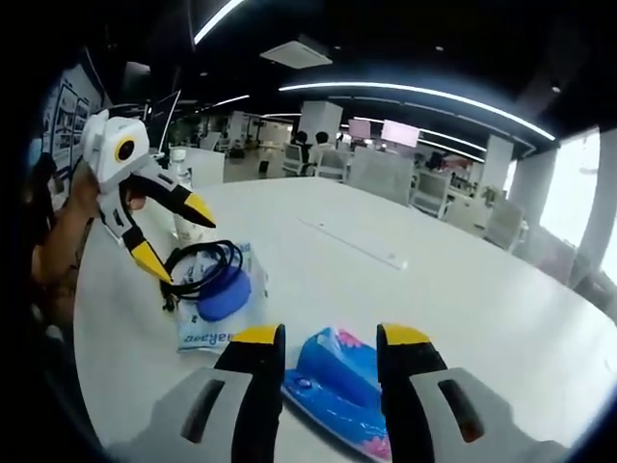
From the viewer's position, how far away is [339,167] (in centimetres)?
293.0

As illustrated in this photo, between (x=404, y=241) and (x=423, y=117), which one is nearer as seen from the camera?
(x=404, y=241)

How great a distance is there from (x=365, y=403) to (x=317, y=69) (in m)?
4.591

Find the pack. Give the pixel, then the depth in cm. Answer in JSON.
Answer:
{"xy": [334, 381], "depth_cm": 13.8}

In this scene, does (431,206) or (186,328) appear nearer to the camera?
(186,328)

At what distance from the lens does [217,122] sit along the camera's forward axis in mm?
4309

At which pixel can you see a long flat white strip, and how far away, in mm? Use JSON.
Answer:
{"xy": [353, 243], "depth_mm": 477}

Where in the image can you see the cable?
(198, 263)

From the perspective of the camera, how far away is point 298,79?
3.661 metres

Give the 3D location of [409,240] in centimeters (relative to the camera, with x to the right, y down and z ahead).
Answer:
(24.1, 1.5, 55.8)

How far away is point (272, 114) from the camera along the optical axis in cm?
479.3

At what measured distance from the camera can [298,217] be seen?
0.565 meters

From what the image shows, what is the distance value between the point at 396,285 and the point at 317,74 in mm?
4592

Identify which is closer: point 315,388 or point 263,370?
point 263,370

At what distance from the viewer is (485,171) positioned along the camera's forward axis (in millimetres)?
3754

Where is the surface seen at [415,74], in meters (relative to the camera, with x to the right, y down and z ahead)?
(1.500, -2.677, 2.361)

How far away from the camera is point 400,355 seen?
68mm

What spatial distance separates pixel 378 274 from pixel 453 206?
2599 mm

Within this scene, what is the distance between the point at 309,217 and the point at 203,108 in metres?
5.723

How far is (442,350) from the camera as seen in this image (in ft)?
0.720
